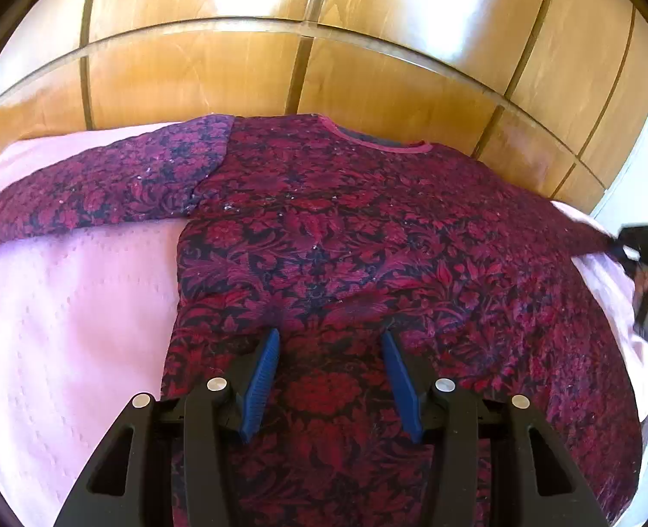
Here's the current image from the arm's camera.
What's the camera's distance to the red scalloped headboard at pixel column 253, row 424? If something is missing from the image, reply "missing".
missing
Can you see the glossy wooden panelled headboard?
Yes.
